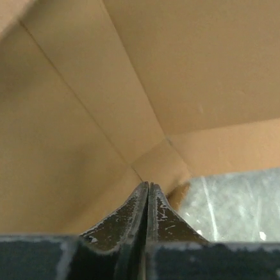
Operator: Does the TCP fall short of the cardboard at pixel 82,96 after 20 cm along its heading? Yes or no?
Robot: No.
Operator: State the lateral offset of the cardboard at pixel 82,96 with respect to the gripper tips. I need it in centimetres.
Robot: left: 6.5
